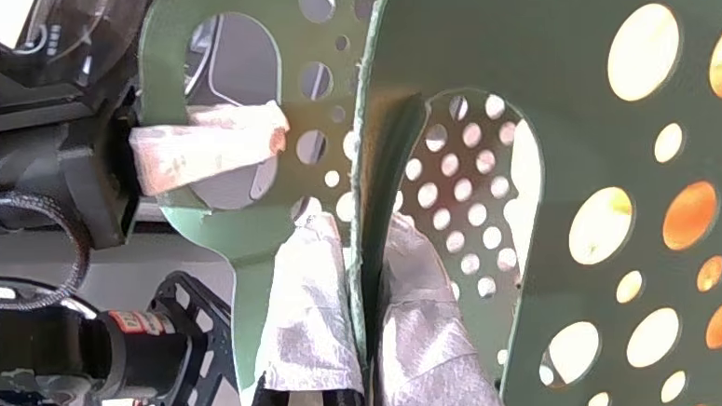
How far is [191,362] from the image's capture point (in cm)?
58.5

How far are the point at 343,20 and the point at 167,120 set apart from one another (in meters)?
0.097

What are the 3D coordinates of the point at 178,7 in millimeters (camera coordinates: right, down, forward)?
(-82, -86, 266)

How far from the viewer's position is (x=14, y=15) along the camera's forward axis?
25.4cm

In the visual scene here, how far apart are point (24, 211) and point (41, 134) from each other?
3.8 cm

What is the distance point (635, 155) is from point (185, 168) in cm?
20.0

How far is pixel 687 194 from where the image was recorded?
0.182 metres

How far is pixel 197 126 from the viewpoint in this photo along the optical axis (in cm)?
29.3

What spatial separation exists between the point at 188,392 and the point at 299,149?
0.366 m

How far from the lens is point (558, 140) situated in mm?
155

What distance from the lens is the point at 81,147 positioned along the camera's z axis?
264 mm

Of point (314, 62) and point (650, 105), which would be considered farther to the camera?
point (314, 62)

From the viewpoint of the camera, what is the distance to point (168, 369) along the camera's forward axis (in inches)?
22.87

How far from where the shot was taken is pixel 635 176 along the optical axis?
0.564ft

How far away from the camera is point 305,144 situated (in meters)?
0.310

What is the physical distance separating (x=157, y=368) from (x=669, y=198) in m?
0.520

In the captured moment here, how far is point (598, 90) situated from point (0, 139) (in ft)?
0.848

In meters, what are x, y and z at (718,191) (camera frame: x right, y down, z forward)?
(0.104, -0.003, 0.187)

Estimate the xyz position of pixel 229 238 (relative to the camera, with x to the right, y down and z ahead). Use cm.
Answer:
(-6.7, 1.8, 29.4)
